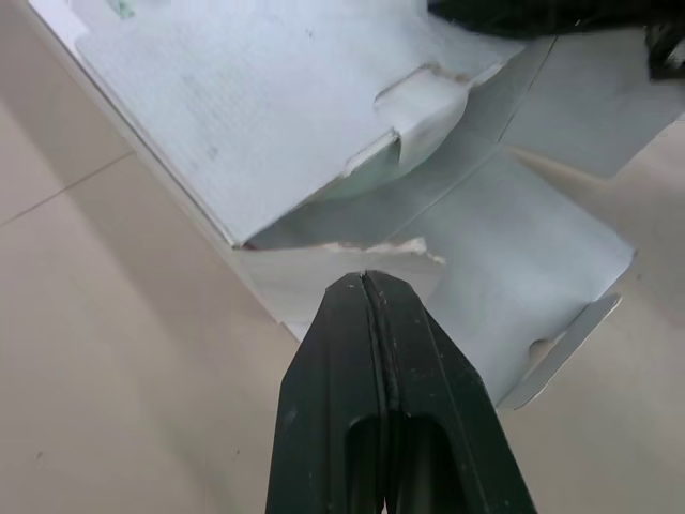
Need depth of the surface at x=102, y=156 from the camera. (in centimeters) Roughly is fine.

Roughly 22 centimeters.

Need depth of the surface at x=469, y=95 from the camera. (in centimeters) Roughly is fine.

Roughly 14 centimeters.

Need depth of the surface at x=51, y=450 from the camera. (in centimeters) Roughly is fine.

Roughly 16 centimeters.

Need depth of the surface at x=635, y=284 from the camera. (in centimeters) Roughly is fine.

Roughly 19 centimeters.

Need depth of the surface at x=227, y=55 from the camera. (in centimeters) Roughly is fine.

Roughly 13 centimeters.

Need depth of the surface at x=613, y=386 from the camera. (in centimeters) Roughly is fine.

Roughly 17 centimeters.

